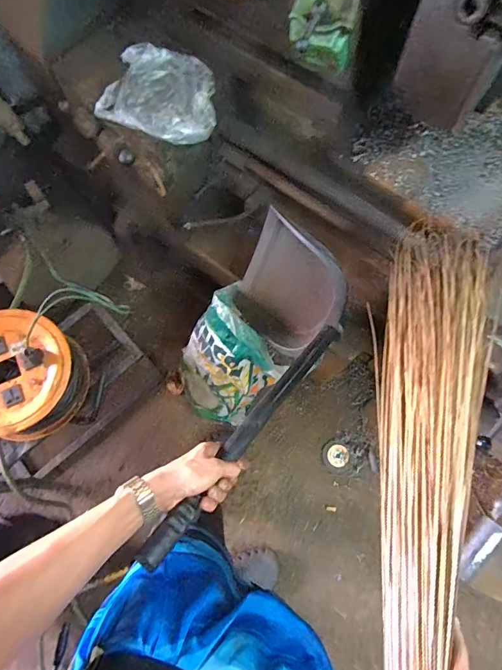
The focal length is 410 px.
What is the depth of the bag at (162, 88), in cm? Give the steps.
Opposite edges: (107, 87), (216, 125)
True size ≈ 23.7 cm
Size in pixels = sqrt((216 - 107)^2 + (125 - 87)^2) = 115 px
Depth = focal length * true size / size in pixels = 410 * 23.7 / 115 = 84.5 cm
